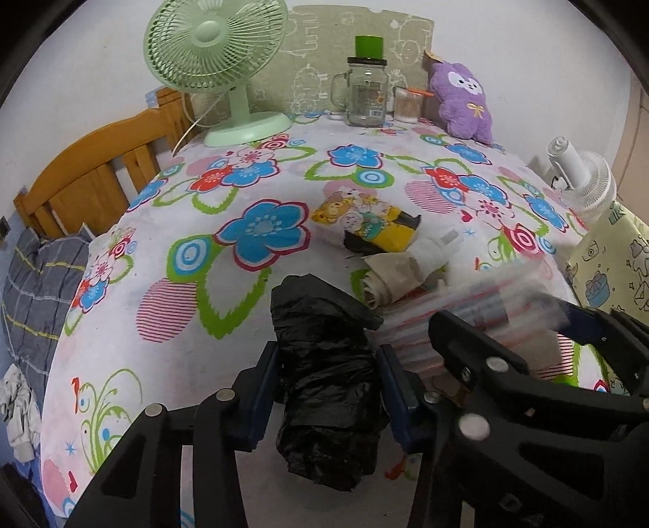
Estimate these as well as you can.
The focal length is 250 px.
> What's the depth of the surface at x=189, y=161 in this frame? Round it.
approx. 33 cm
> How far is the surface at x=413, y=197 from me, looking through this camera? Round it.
approx. 24 cm
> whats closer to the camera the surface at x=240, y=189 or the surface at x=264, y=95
the surface at x=240, y=189
